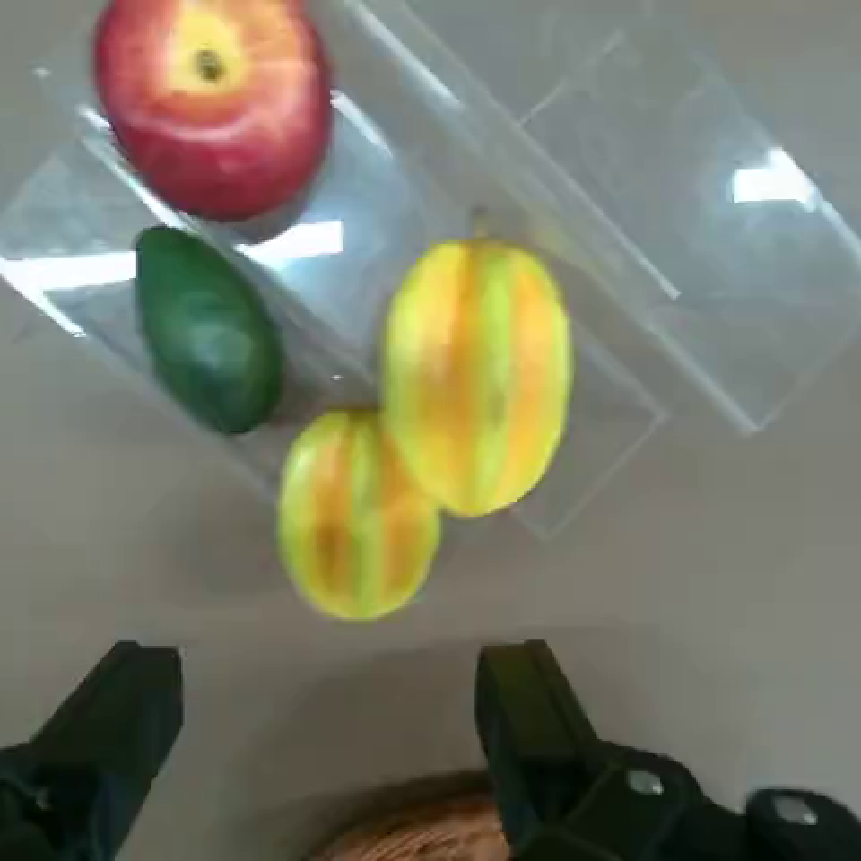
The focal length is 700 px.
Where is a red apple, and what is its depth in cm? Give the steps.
Pixel: (212, 104)
Edge pixels: (104, 111), (330, 111)
Span in the image = 330 - 104 = 226 px
Actual span ~ 6.9 cm
Depth = focal length * actual span / span in the image = 700 * 6.9 / 226 = 21.4 cm
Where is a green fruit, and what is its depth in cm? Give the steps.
Pixel: (208, 329)
Edge pixels: (139, 235), (263, 420)
Span in the image = sqrt((263 - 139)**2 + (420 - 235)**2) = 223 px
Actual span ~ 9.6 cm
Depth = focal length * actual span / span in the image = 700 * 9.6 / 223 = 30.1 cm
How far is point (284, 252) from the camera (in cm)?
36.8
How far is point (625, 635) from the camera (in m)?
0.438
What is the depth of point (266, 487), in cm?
39.2
